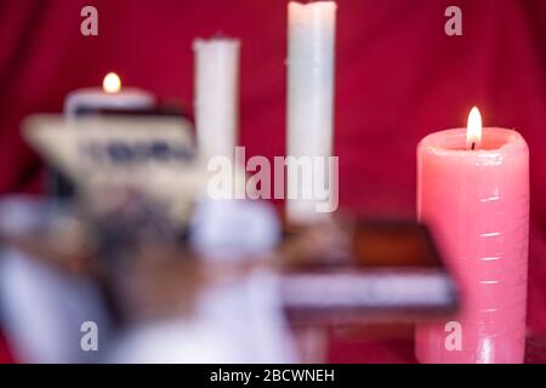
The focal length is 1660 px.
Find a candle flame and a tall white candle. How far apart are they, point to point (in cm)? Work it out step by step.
Candle flame: at (473, 129), depth ≈ 105.0 cm
Tall white candle: at (216, 96), depth ≈ 101.8 cm
Gap in the image plane ≈ 16.3 cm
Depth gap = 105.0 - 101.8 = 3.2 cm
Total distance = √(gap in the image plane² + depth gap²) = √(16.3² + 3.2²) = 16.6 cm
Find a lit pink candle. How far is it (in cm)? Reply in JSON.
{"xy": [477, 239], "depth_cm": 103.2}
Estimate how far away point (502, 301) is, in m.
1.048
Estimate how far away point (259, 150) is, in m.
1.362
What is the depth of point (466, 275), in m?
1.037
